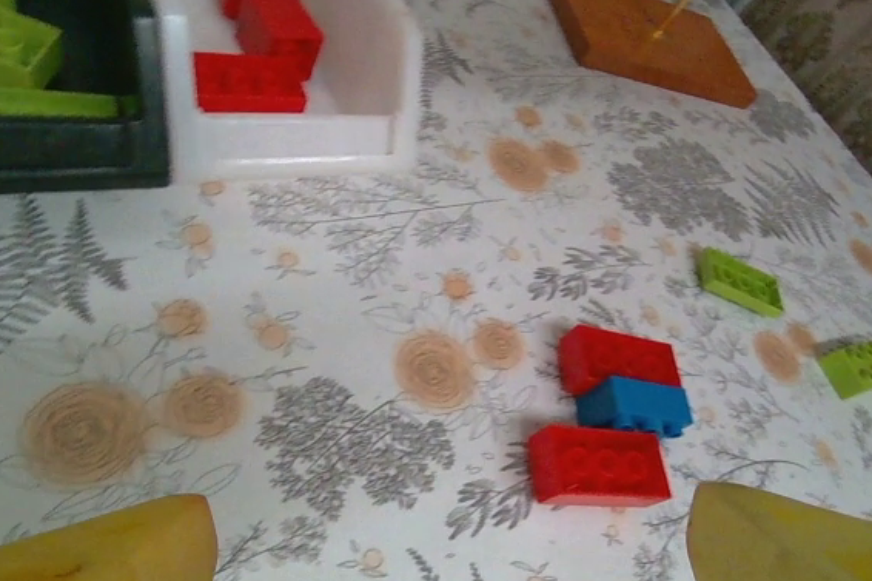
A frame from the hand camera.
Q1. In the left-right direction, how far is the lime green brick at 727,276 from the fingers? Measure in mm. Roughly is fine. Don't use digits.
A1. Right: one hundred ninety-seven millimetres

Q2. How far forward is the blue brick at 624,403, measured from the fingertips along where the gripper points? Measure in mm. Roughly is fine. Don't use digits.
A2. One hundred sixty-eight millimetres

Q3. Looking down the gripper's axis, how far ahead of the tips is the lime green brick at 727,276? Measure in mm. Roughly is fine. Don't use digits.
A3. Three hundred eleven millimetres

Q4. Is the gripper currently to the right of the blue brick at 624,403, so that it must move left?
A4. No

